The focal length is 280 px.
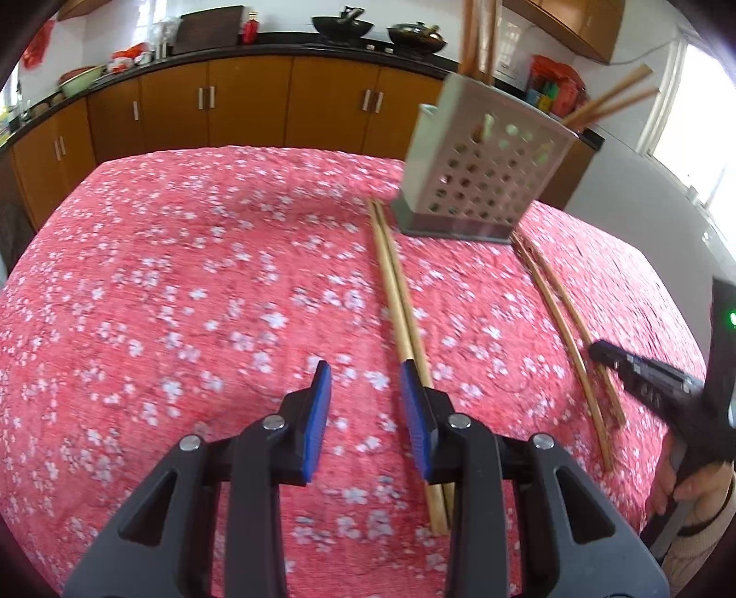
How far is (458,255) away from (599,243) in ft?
1.311

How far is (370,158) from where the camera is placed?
13.17 inches

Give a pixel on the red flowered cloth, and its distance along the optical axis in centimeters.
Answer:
(184, 276), 16.6 centimeters

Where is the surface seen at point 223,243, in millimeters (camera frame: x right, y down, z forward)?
(-109, -43, 193)

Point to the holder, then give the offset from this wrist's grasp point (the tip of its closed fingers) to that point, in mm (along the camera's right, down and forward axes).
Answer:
(487, 180), offset (102, -136, 76)

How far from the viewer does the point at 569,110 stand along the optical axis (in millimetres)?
1196

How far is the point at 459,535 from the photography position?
42 mm

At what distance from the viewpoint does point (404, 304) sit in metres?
0.186

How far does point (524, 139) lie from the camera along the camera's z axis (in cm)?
17.3

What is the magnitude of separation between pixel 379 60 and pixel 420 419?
4.451 ft

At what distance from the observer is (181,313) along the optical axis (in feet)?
0.488

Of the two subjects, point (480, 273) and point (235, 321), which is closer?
point (235, 321)

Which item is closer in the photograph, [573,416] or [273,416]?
[273,416]

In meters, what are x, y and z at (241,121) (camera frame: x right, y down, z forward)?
(-0.580, -0.825, 1.022)

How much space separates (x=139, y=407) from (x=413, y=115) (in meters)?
1.441

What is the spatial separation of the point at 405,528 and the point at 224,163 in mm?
365

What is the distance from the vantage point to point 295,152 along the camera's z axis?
1.019 ft

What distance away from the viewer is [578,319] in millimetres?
225
